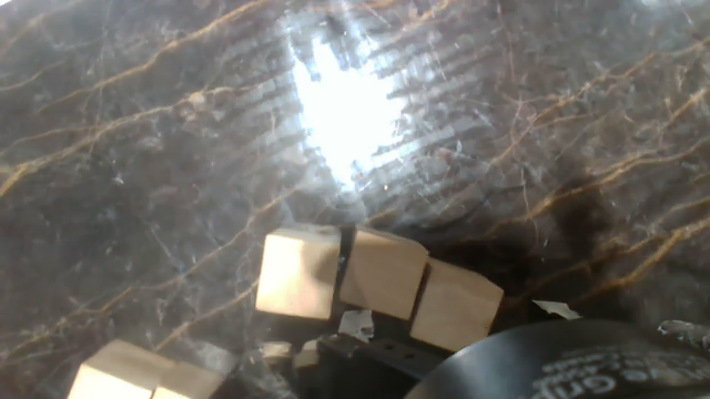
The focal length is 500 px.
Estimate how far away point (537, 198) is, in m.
0.23
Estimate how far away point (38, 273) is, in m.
0.22
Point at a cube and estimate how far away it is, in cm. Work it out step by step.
Location: (302, 248)
Edges: (262, 264), (336, 274)
Size in the image = √((336 - 262)² + (274 - 264)²) = 75 px
Actual size ≈ 2.9 cm
Depth = focal length · actual size / size in the image = 500 · 2.9 / 75 = 19.3 cm
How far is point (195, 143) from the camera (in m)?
0.22
